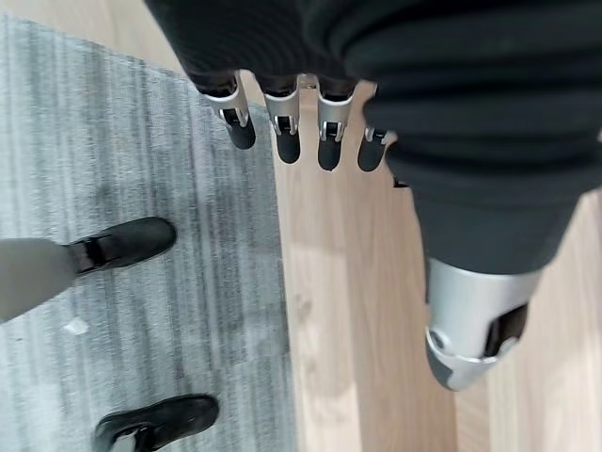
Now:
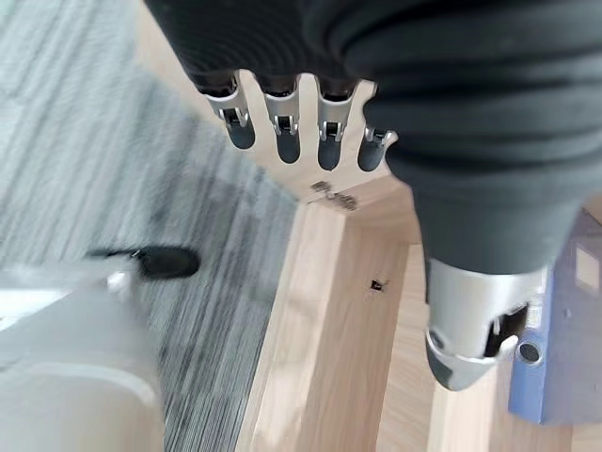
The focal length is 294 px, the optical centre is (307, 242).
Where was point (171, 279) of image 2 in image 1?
[149, 256]
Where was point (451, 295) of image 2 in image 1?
on the gripper
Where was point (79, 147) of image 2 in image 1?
out of view
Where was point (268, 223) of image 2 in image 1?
[239, 156]
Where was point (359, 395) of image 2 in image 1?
[414, 317]
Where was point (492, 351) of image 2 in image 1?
on the gripper
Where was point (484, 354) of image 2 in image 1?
on the gripper
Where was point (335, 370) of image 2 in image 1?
[375, 299]
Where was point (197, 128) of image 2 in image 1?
[104, 66]
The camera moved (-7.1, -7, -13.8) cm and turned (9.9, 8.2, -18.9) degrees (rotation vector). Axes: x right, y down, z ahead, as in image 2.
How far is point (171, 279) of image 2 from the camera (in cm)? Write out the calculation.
Match in image 1: (149, 256)
Lens distortion: small
Without the rotation = (149, 256) rotated by (-9.9, -8.2, 18.9) degrees = (85, 245)
Parallax in x = 85 - 171 = -86 px
Pixels from centre = 85 - 307 = -222 px
Depth = (focal length · move right - pixels from centre · move ahead) / parallax = (294 · (-7.1) - (-222) · (-13.8)) / (-86) = (-2087.4 - 3063.6) / (-86) = -5151 / (-86) = 59.9 cm
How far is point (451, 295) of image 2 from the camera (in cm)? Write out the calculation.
Match in image 1: it moves with the camera, so can't triangulate
Depth ≈ 8.0 cm
